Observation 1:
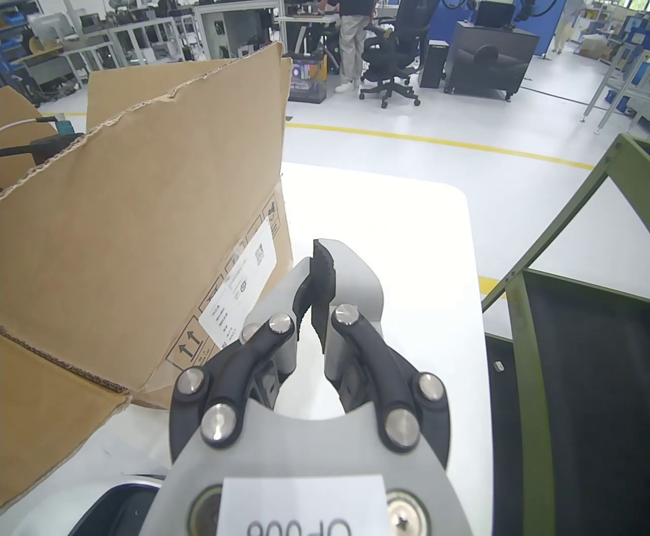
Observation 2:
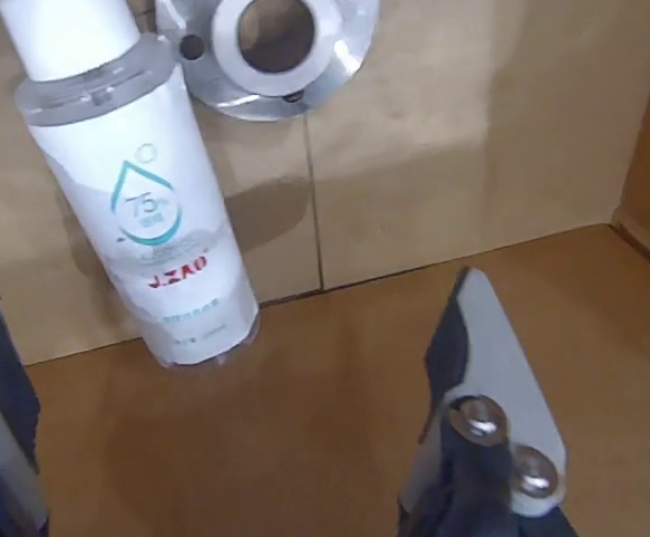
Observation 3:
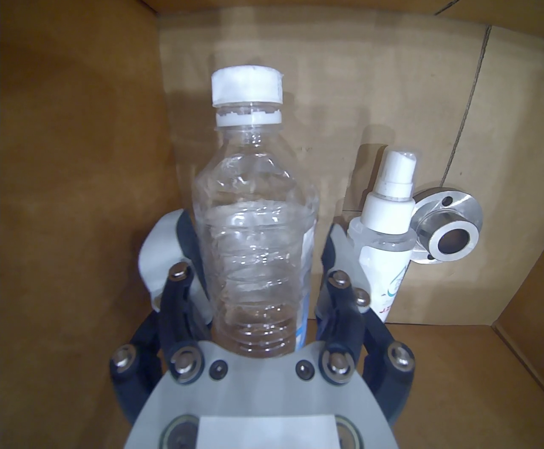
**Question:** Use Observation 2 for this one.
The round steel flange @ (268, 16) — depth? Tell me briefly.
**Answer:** Somewhere near 12.8 centimetres.

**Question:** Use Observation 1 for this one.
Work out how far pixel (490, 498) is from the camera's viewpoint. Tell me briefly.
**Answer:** Close to 20.8 centimetres.

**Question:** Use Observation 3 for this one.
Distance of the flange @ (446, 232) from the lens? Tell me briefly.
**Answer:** 12.6 centimetres, roughly.

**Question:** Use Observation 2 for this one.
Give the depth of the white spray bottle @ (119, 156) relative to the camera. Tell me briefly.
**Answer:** Roughly 11.8 centimetres from the viewpoint.

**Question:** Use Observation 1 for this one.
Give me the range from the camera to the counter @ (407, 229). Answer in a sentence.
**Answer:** It's about 43.9 centimetres away.

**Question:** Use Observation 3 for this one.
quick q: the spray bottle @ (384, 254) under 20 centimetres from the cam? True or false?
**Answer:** True.

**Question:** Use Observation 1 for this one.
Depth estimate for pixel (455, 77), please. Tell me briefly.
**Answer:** About 256.3 centimetres.

